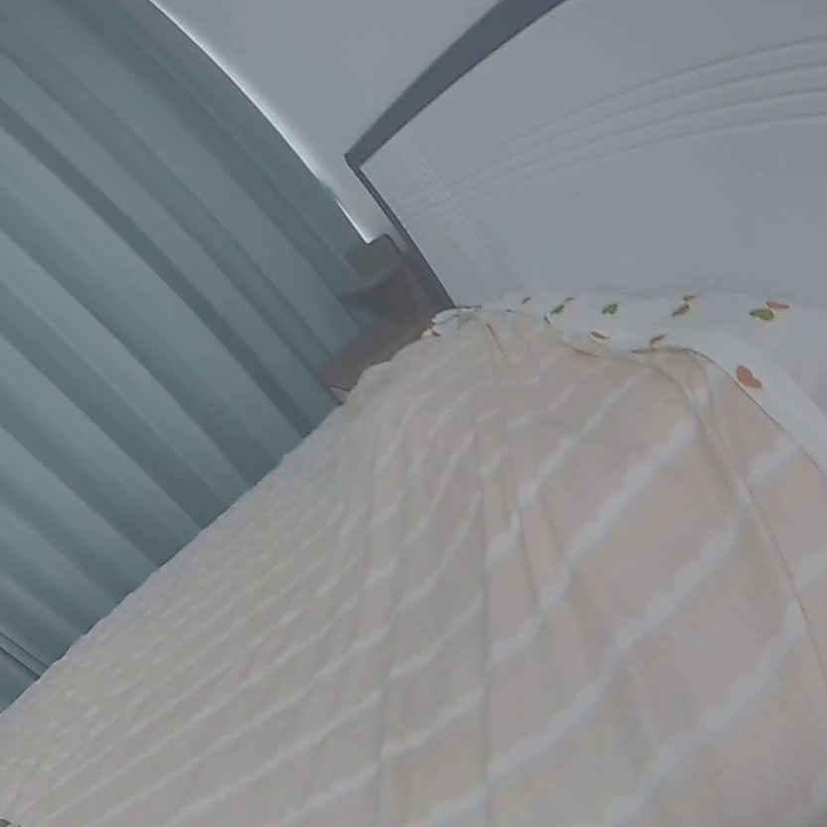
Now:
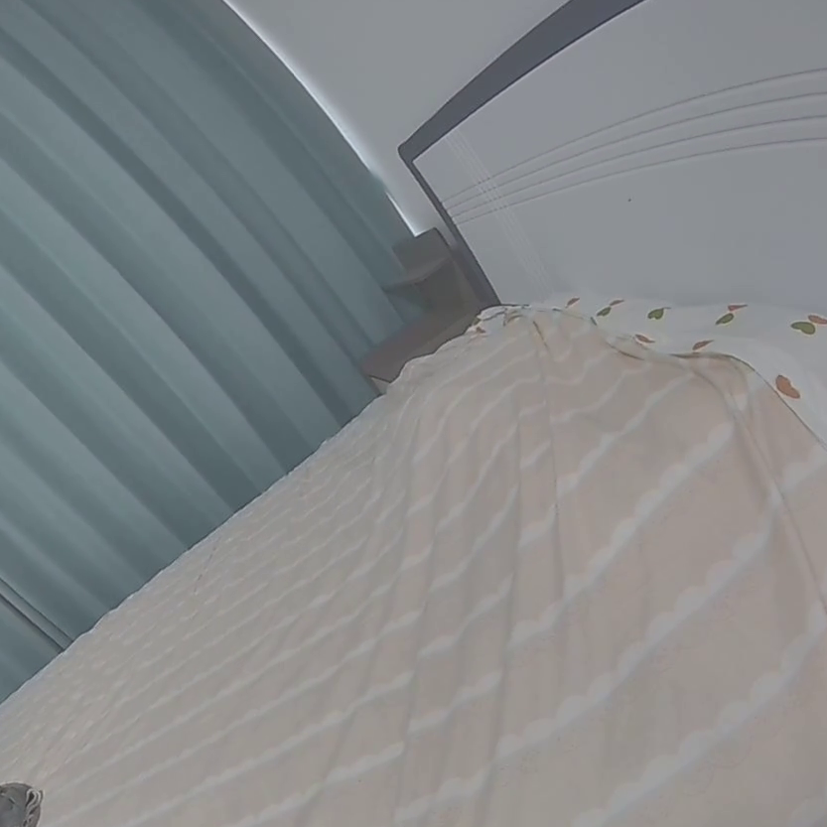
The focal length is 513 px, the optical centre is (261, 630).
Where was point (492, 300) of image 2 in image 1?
[446, 303]
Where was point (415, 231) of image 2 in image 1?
[366, 238]
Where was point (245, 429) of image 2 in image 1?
[207, 446]
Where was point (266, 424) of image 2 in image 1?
[229, 441]
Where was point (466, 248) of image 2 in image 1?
[417, 253]
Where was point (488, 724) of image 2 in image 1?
[461, 742]
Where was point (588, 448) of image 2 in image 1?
[548, 452]
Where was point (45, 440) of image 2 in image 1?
[6, 467]
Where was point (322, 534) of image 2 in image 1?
[287, 550]
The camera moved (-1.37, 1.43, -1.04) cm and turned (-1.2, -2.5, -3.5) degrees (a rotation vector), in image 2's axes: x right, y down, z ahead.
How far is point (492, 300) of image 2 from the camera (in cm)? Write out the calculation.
Same point in image 1: (446, 303)
Lens distortion: too large to triangulate
Depth by eye ≈ 102.4 cm
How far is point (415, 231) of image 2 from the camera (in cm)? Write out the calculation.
Same point in image 1: (366, 238)
Lens distortion: too large to triangulate
Depth by eye ≈ 117.5 cm
